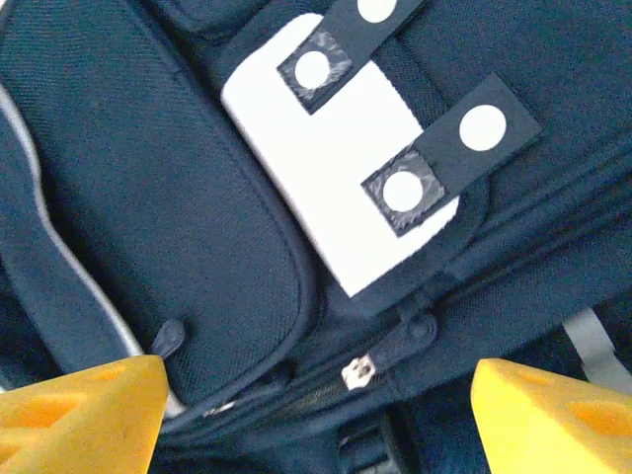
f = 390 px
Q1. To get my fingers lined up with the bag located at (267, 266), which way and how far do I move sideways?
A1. 2.1 centimetres to the left

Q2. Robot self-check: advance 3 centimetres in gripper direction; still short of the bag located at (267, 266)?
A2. yes

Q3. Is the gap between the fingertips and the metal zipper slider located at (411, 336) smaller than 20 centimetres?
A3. yes

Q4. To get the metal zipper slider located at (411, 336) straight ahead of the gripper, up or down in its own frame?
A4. down

